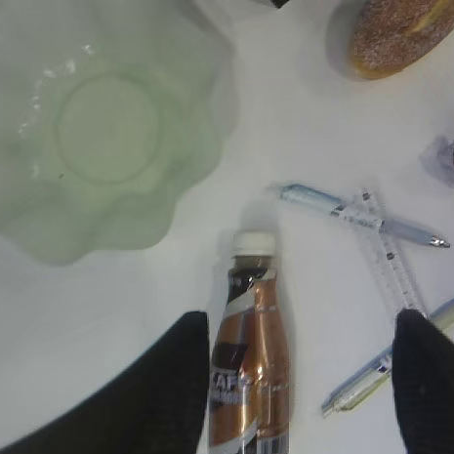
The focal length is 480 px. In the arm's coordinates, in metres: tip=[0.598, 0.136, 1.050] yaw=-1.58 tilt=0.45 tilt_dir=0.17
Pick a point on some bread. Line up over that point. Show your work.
Bread: at (396, 31)
Going straight down, the gripper lands at: (325, 282)
Error right in the picture ≈ 0.051 m
Error up in the picture ≈ 0.179 m
Picture right, in the arm's axes = (cos(yaw), sin(yaw)) = (cos(-1.58), sin(-1.58)) = (-0.009, -1.000)
Picture up, in the arm's axes = (-sin(yaw), cos(yaw)) = (1.000, -0.009)
Move = error right × picture right + error up × picture up = 0.051 × (-0.009, -1.000) + 0.179 × (1.000, -0.009) = (0.179, -0.053) m
Goal = tip + move = (0.598, 0.136) + (0.179, -0.053) = (0.777, 0.083) m
Length of the move = √(0.179² + (-0.053)²) = 0.187 m
Lined up to begin with (within 0.02 m)? 0.187 ≥ 0.02, so no
